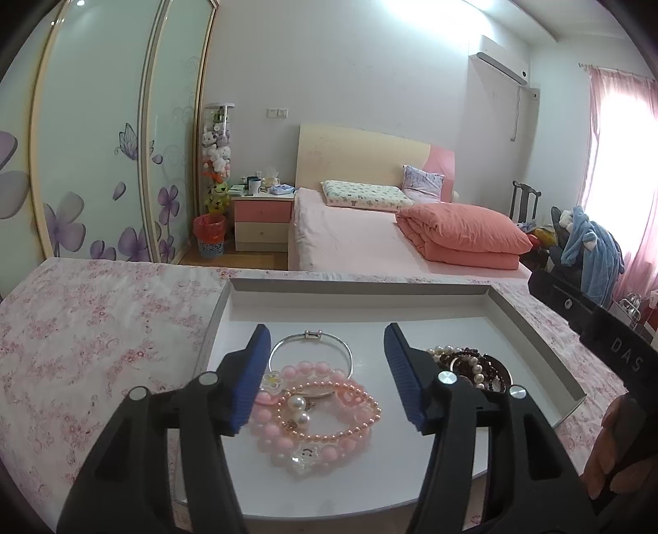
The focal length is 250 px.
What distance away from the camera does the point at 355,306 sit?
0.867 ft

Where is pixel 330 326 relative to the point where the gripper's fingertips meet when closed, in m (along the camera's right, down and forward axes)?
(0.003, 0.022, 0.111)

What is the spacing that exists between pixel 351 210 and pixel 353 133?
2.466ft

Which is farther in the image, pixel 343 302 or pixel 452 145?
pixel 452 145

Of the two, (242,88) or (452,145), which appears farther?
(452,145)

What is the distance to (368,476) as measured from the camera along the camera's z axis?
117mm

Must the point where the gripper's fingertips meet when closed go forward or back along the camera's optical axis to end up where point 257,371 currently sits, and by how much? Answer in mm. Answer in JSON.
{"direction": "back", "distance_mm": 44}

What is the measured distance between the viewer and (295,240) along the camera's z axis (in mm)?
1352

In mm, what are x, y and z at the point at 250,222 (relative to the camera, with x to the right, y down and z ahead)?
(-582, -346, 1819)

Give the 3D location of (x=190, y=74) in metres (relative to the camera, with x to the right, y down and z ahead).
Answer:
(-1.034, -1.452, 1.264)

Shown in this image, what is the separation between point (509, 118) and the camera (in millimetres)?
1920

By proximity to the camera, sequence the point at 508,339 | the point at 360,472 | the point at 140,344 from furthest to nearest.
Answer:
the point at 508,339, the point at 140,344, the point at 360,472

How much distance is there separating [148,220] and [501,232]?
1.957 metres

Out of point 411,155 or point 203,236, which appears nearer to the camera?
point 203,236

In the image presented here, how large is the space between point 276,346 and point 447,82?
8.740 feet

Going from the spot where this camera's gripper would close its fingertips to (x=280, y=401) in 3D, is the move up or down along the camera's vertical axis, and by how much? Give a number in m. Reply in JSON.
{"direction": "down", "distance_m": 0.057}

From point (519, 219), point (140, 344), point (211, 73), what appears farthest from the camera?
point (519, 219)

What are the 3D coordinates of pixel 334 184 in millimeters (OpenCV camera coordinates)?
(52, -639, 1856)

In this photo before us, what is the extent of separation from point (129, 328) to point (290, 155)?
2029mm

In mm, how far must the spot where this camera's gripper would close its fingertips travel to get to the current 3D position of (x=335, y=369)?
67

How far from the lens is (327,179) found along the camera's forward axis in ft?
6.594

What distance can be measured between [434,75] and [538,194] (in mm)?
1584

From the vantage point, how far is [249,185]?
1.797m

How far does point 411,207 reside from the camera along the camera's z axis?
1365mm

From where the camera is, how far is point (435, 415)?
5.9cm

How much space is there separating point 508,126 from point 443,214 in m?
2.144

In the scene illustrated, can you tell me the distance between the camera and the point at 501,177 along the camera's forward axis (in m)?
2.259
